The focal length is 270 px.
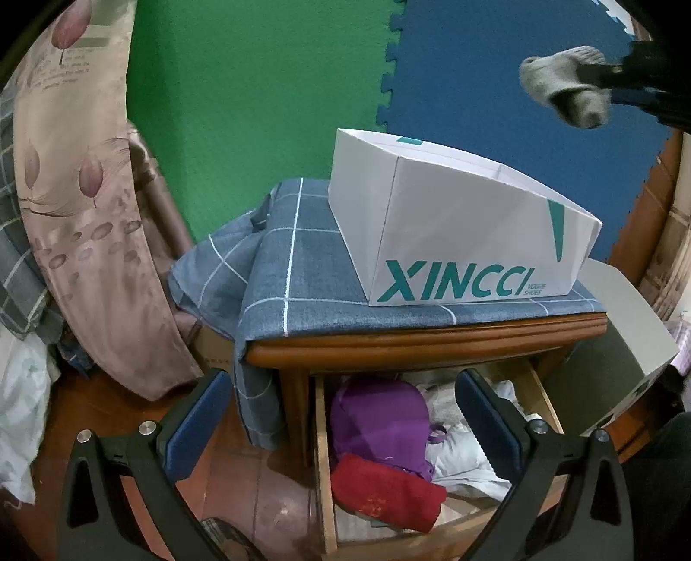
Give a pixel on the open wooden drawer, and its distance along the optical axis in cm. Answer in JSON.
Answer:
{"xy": [321, 466], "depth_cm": 23.7}

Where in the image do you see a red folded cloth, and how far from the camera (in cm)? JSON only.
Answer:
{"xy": [384, 492], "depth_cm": 21.0}

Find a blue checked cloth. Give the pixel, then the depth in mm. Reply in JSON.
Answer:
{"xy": [302, 259], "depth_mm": 245}

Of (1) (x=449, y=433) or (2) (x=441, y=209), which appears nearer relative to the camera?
(2) (x=441, y=209)

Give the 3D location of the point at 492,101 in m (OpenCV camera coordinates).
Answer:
(0.328, -0.423, 0.403)

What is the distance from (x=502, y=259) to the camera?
7.70 inches

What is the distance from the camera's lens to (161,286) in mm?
457

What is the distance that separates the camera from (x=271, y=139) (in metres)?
0.479

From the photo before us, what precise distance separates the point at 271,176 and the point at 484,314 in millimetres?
503

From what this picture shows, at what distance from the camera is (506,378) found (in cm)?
41.0

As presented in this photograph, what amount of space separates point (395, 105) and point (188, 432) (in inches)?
23.24

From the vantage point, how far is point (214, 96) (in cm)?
40.2

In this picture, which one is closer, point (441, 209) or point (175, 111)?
point (441, 209)

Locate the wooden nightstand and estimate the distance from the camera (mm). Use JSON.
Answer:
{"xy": [432, 341], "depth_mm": 194}

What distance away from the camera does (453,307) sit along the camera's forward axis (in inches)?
8.18

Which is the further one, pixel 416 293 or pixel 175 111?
pixel 175 111

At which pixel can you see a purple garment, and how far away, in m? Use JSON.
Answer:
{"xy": [380, 418], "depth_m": 0.282}

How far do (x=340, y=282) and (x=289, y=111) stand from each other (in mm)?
438

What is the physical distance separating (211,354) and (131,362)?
7.82 inches

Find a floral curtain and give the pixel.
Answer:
(86,215)

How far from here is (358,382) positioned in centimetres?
31.6

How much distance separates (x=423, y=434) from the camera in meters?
0.271

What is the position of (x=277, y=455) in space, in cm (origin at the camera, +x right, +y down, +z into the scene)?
(-14.9, 36.4, 50.4)
